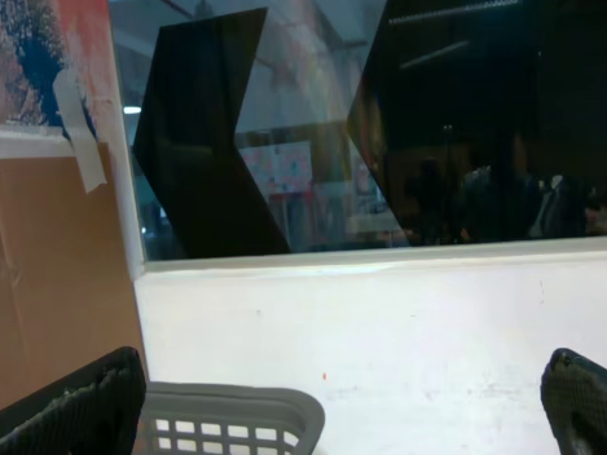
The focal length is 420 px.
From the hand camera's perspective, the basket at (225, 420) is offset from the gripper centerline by 0.331 metres down.
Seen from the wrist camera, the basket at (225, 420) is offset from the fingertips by 0.126 metres left.
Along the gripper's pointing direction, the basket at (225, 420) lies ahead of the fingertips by 0.249 metres.
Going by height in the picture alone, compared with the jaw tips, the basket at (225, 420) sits lower.
